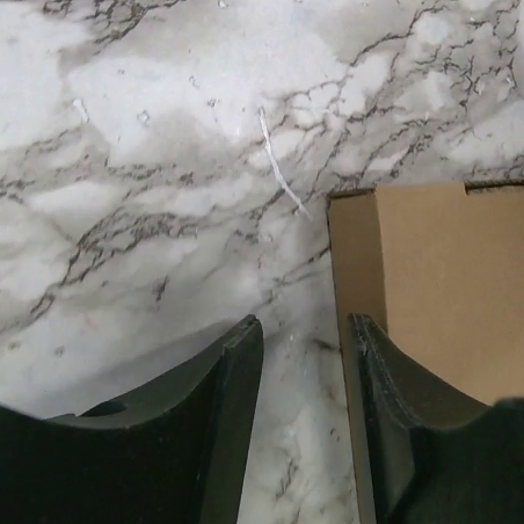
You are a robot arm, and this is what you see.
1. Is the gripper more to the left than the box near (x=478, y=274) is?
Yes
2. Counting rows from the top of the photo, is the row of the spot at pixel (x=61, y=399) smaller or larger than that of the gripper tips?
The row number is larger for the spot at pixel (x=61, y=399).
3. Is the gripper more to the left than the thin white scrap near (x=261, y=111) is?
No
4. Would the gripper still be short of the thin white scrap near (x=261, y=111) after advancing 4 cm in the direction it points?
Yes
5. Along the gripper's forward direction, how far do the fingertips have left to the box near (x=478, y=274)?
2.2 cm or so.
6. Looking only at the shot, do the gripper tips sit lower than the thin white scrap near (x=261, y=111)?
Yes.
